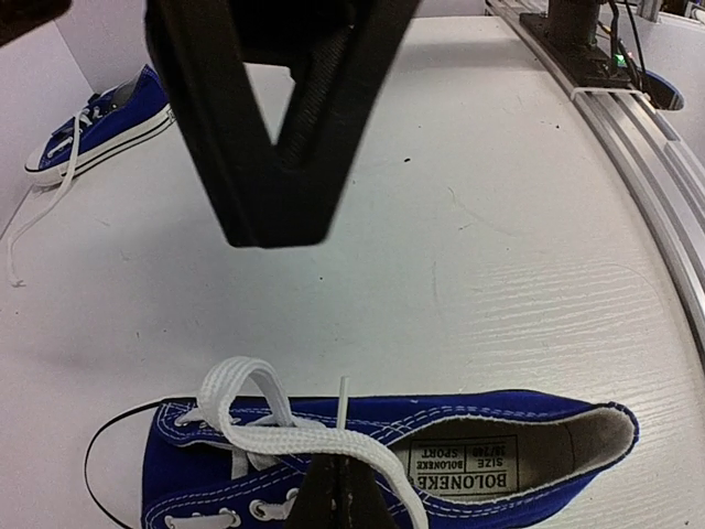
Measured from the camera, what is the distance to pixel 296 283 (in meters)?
0.24

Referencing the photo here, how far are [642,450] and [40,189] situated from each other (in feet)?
2.23

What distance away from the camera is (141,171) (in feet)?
1.18

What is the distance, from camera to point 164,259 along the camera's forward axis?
274 millimetres

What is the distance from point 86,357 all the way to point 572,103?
0.49 m

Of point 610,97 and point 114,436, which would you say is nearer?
point 114,436

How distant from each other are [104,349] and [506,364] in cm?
27.0

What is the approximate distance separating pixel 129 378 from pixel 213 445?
11.9cm

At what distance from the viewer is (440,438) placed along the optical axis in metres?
0.15

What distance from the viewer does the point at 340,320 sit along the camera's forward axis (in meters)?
0.22

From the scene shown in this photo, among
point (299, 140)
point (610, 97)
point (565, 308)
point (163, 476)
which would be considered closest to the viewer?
point (299, 140)

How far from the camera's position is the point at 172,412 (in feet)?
0.53

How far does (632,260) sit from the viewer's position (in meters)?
0.20

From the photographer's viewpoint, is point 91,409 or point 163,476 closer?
point 163,476

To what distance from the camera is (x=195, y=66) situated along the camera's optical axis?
58mm

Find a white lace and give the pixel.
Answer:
(297, 435)

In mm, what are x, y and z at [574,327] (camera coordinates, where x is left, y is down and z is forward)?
(-134, 41, 186)

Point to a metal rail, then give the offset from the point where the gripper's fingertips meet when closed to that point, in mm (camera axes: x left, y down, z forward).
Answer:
[650,143], offset (-271, -152, 149)

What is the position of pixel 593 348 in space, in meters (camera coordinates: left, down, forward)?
(-0.142, 0.052, 0.176)
